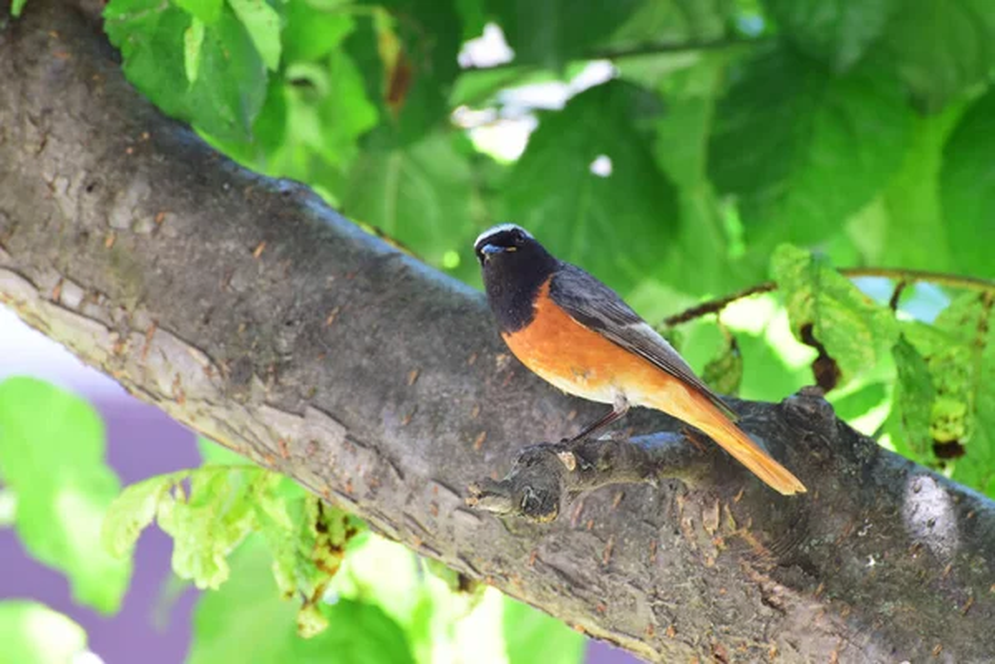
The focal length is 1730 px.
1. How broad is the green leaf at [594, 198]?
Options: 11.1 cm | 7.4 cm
7.4 cm
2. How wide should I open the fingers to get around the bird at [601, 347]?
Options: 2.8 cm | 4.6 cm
4.6 cm
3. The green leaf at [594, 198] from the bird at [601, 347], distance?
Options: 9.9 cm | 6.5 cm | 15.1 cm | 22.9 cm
22.9 cm
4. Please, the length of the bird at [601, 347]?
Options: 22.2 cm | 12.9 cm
12.9 cm
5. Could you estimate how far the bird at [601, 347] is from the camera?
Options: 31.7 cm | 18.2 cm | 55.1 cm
55.1 cm
